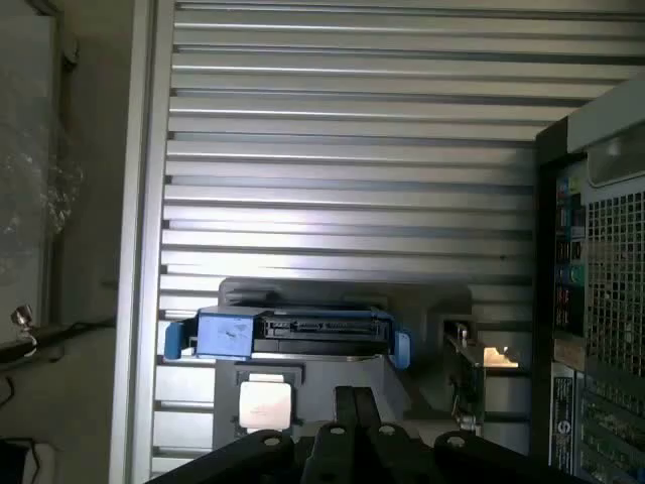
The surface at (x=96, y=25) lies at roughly one hundred nineteen centimetres from the camera.
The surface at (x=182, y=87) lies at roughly thirty-five centimetres from the camera.
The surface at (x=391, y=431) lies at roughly eleven centimetres from the camera.
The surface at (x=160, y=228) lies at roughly thirty-five centimetres from the camera.
